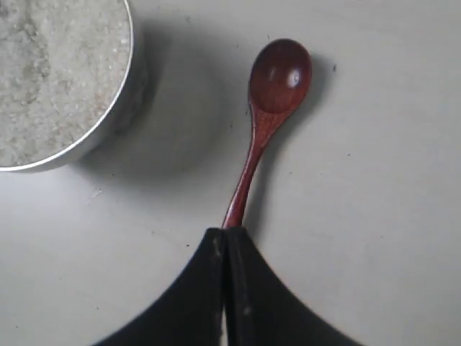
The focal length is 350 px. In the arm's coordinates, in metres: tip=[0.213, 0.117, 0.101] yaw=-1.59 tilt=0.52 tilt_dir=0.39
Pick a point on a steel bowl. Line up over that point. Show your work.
Steel bowl: at (127, 101)
Spot straight below the gripper: (264, 227)
Offset right in the image ≈ -0.073 m
Offset up in the image ≈ 0.074 m
Image right, in the arm's axes = (cos(yaw), sin(yaw)) = (cos(-1.59), sin(-1.59)) = (-0.019, -1.000)
Image up, in the arm's axes = (-sin(yaw), cos(yaw)) = (1.000, -0.019)
Move = offset right × image right + offset up × image up = -0.073 × (-0.019, -1.000) + 0.074 × (1.000, -0.019) = (0.075, 0.072) m
New position = tip + move = (0.213, 0.117) + (0.075, 0.072) = (0.288, 0.189) m
Length of the move = √(0.075² + 0.072²) = 0.104 m
Lined up before moving (within 0.02 m)? 0.104 ≥ 0.02, so no
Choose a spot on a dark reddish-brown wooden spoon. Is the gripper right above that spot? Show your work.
Dark reddish-brown wooden spoon: at (281, 77)
Spot straight below the gripper: (264, 227)
Offset right in the image ≈ 0.011 m
Offset up in the image ≈ 0.099 m
Image right, in the arm's axes = (cos(yaw), sin(yaw)) = (cos(-1.59), sin(-1.59)) = (-0.019, -1.000)
Image up, in the arm's axes = (-sin(yaw), cos(yaw)) = (1.000, -0.019)
Move = offset right × image right + offset up × image up = 0.011 × (-0.019, -1.000) + 0.099 × (1.000, -0.019) = (0.099, -0.013) m
New position = tip + move = (0.213, 0.117) + (0.099, -0.013) = (0.312, 0.104) m
Length of the move = √(0.099² + (-0.013)²) = 0.100 m
Lined up (within 0.02 m)? 0.100 ≥ 0.02, so no
